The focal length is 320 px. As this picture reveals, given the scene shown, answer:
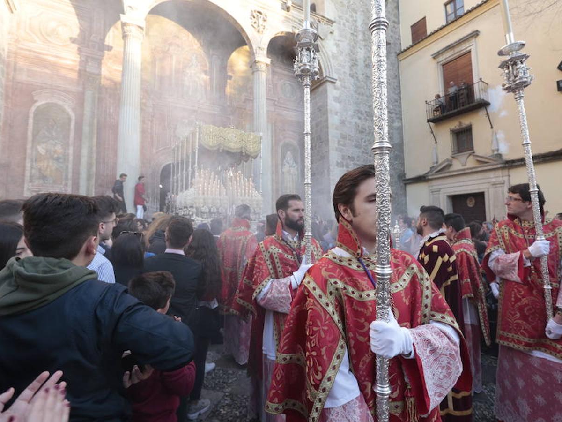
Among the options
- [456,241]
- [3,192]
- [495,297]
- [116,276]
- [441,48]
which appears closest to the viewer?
[116,276]

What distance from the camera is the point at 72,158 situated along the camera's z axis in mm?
10234

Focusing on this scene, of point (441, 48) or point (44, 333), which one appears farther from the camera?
point (441, 48)

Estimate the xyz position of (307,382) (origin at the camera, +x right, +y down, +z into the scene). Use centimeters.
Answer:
(11, 70, 131)

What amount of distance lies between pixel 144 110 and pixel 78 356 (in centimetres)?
1227

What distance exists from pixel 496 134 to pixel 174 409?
15003 millimetres

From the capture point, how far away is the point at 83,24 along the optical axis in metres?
10.8

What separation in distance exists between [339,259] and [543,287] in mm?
2171

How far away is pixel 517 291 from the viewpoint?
276 cm

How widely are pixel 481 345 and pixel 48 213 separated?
5712mm

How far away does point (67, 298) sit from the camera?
1094 millimetres

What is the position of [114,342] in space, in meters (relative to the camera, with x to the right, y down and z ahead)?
(-0.58, 0.45, 1.12)

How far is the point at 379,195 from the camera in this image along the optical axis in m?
1.22

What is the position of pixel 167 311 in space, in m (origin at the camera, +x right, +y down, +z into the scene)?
(-0.80, 0.71, 2.28)

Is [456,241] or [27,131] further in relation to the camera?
[27,131]

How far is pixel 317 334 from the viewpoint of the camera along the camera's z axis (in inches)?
51.0

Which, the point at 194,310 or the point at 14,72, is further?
the point at 14,72

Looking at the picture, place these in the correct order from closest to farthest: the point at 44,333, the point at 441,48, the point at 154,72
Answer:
the point at 44,333, the point at 154,72, the point at 441,48

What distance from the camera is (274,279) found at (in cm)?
253

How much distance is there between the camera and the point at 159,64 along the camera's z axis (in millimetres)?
12227

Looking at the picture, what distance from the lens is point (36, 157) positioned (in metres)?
9.72

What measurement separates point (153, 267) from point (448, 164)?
49.5 ft

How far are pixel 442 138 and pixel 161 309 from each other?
1603 cm
